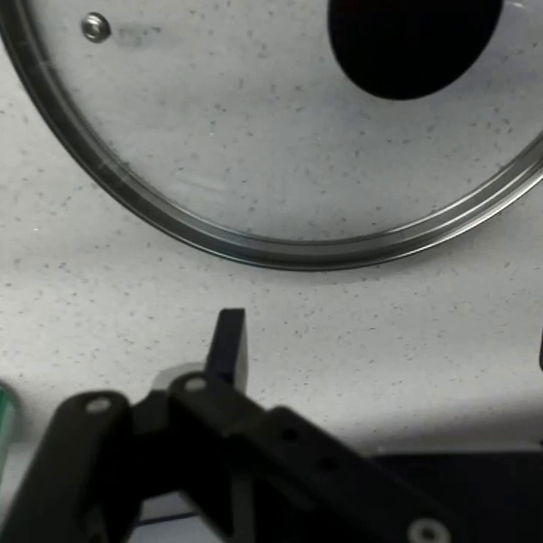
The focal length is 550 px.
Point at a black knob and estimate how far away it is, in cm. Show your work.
Location: (409, 42)
Opposite edges: (332, 50), (483, 50)
Apparent size = 483 - 332 = 151 px
True size ≈ 5.1 cm
Depth = focal length × true size / apparent size = 550 × 5.1 / 151 = 18.6 cm
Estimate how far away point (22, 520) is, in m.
0.078
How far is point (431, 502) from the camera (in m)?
0.073
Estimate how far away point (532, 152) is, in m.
0.289
